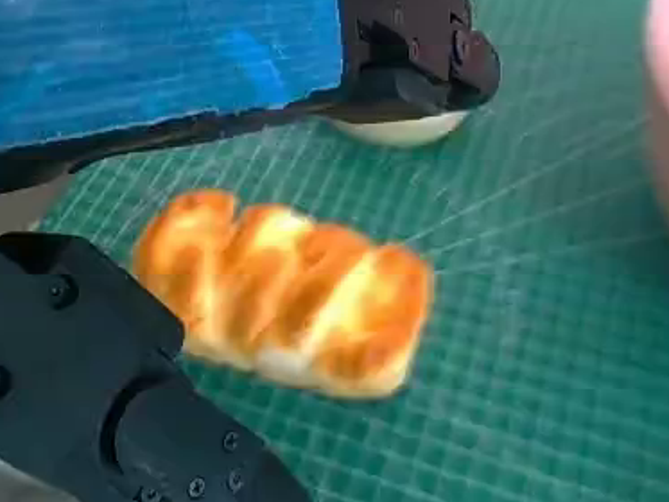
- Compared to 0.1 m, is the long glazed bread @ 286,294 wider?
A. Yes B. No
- B
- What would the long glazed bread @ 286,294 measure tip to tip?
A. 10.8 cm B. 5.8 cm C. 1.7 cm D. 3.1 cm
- A
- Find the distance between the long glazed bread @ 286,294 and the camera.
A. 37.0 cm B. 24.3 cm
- B
